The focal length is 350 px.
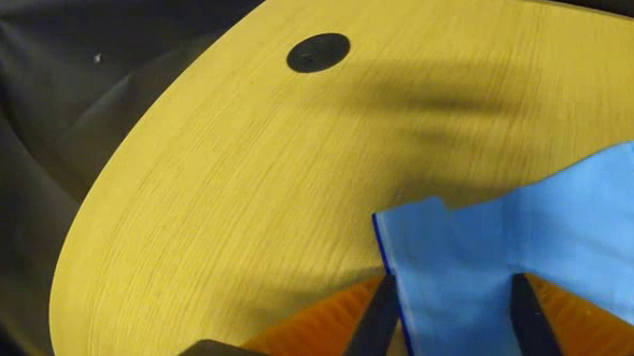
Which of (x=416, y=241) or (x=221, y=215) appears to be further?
(x=221, y=215)

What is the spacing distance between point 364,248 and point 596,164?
133 millimetres

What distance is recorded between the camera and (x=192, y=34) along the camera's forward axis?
39.5cm

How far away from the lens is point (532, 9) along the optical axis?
214 millimetres

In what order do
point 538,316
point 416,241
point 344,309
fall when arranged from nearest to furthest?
point 538,316 → point 344,309 → point 416,241

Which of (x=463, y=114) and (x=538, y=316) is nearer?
(x=538, y=316)

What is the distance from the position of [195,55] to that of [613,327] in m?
0.437

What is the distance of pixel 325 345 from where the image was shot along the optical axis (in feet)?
0.322

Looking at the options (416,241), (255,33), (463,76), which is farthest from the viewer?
(255,33)

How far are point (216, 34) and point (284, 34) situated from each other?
0.495 ft

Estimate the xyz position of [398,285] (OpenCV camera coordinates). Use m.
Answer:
(0.034, 0.056, 0.148)

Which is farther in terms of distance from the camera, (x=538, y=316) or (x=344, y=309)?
(x=344, y=309)

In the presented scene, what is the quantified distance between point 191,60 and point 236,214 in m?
0.257

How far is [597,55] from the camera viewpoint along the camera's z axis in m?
0.170

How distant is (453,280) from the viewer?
0.142 metres

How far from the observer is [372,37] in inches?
9.91

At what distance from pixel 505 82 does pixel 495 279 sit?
14.1 cm

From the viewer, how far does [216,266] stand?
0.616 feet

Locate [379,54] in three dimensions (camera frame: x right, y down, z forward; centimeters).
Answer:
(4.2, -10.4, 23.8)

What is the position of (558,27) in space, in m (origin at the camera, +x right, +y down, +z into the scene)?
(0.181, -0.136, 0.196)

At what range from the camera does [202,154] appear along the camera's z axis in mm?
240

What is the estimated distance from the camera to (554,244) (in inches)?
5.19

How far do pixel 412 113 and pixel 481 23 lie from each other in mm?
120
